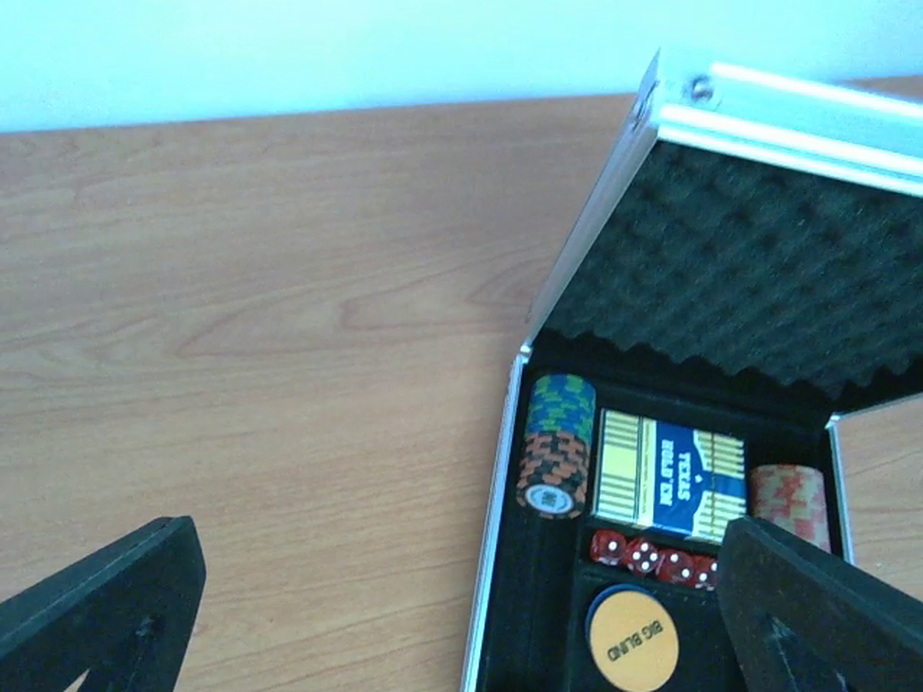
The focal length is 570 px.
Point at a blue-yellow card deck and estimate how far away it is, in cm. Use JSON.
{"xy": [671, 476], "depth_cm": 33.2}
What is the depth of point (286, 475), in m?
0.334
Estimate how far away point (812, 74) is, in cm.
55.6
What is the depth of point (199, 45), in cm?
40.2
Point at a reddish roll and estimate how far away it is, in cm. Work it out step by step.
Location: (791, 498)
Opposite edges: (752, 507), (825, 507)
Span in pixels = 825 − 752 = 73 px
Real span ≈ 3.9 cm
Depth = focal length × real span ÷ span in pixels = 570 × 3.9 ÷ 73 = 30.5 cm
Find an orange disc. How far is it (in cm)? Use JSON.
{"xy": [635, 640], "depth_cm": 30.2}
